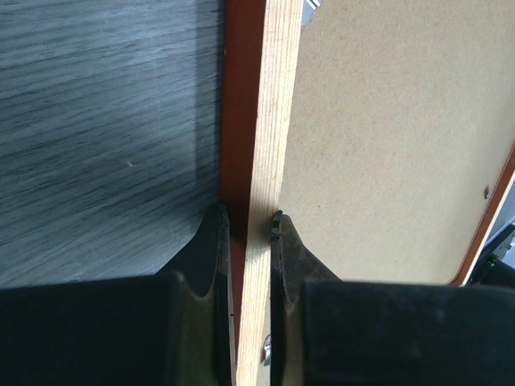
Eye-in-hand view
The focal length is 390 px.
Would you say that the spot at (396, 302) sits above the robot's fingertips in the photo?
No.

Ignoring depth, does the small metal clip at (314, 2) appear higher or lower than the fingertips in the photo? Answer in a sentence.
The small metal clip at (314, 2) is higher in the photo.

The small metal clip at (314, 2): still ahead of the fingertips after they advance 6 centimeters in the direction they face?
No.

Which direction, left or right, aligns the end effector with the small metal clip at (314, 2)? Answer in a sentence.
The lateral correction needed for the small metal clip at (314, 2) is to the right.

